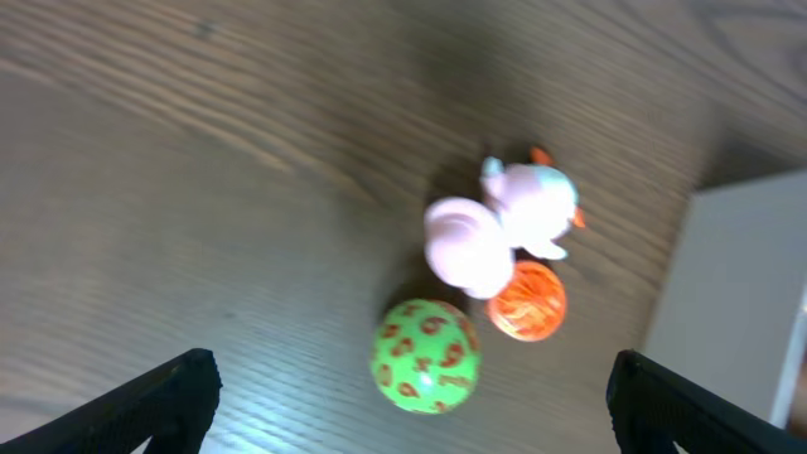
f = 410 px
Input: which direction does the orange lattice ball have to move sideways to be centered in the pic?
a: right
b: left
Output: b: left
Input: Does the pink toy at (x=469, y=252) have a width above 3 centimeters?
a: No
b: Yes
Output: b: Yes
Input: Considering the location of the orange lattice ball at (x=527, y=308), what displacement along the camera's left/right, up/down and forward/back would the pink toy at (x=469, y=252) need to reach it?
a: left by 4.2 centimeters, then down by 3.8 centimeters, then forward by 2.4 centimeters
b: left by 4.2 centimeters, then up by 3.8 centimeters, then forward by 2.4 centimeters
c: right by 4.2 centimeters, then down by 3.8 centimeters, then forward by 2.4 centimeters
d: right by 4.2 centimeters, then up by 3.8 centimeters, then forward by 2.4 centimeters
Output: c: right by 4.2 centimeters, then down by 3.8 centimeters, then forward by 2.4 centimeters
